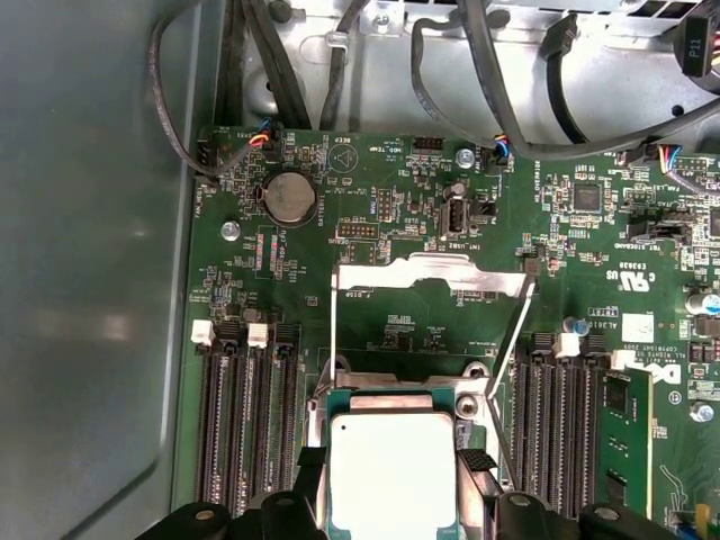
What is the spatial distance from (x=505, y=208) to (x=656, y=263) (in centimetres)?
6.7

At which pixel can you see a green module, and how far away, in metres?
(628, 439), 0.155 metres

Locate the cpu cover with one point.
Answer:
(433, 276)

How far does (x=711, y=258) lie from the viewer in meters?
0.183

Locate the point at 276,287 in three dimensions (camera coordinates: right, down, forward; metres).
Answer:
(-0.034, 0.005, 0.180)

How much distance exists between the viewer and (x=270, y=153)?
0.173 meters

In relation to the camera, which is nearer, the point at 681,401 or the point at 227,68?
the point at 681,401

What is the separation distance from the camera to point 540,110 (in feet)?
0.658

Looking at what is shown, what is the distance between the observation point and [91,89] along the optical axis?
11.5 centimetres

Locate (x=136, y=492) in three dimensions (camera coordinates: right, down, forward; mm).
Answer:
(-76, 73, 150)

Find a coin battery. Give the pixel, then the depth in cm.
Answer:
[288,198], 17.6 cm

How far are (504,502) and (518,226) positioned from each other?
11.3 cm

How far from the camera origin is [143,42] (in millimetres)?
140

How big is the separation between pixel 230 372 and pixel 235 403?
0.040 ft

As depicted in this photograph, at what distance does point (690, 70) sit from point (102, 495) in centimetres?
24.3

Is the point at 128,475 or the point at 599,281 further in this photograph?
the point at 599,281

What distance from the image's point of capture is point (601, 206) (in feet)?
0.604

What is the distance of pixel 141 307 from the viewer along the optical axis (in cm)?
14.9

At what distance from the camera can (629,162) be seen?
0.598 feet

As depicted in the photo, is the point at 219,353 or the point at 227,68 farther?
the point at 227,68
